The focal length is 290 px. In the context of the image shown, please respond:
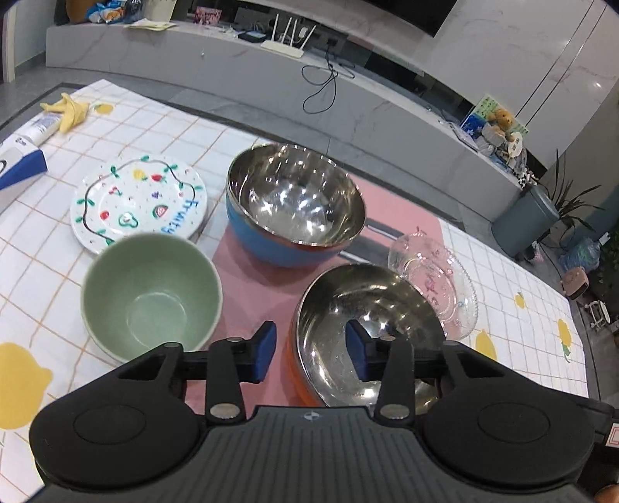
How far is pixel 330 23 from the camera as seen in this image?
1055 millimetres

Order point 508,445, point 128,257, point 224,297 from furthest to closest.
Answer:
point 224,297
point 128,257
point 508,445

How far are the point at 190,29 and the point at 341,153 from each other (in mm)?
992

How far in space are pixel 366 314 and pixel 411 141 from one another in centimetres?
128.3

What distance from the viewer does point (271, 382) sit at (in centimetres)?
20.7

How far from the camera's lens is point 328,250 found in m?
0.219

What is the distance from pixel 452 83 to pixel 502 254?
0.964 meters

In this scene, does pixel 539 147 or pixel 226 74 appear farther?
pixel 539 147

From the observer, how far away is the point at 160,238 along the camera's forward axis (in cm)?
18.4

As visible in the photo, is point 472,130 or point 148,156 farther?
point 472,130

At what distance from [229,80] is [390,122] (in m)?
0.775

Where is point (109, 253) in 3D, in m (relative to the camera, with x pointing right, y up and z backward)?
(-0.136, 0.004, -0.162)

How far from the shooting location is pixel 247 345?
0.101m

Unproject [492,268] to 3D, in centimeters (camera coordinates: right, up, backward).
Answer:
(31.8, -1.6, -43.4)

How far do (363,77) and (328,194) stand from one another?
4.195ft

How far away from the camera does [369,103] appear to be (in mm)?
1146

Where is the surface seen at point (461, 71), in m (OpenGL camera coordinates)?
(0.780, 0.968, -1.109)

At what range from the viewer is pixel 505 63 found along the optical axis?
3.241 ft

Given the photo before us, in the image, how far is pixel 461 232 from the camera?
17.88 inches

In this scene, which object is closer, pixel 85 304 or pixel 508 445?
pixel 508 445

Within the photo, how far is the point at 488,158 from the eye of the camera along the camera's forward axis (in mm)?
1272

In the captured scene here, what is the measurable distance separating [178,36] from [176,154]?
1192 mm

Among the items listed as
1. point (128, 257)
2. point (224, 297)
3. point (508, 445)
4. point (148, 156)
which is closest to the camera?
point (508, 445)
